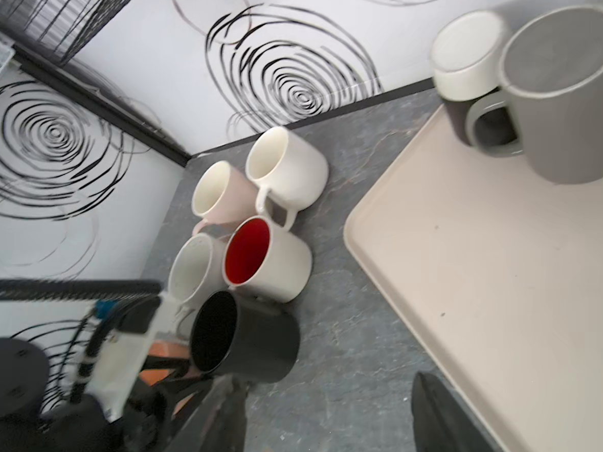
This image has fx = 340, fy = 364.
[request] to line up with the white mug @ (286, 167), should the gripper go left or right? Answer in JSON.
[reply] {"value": "left"}
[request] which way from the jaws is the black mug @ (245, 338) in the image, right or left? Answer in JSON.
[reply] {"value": "left"}
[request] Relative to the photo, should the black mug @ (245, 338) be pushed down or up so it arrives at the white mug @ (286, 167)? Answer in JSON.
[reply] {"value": "up"}
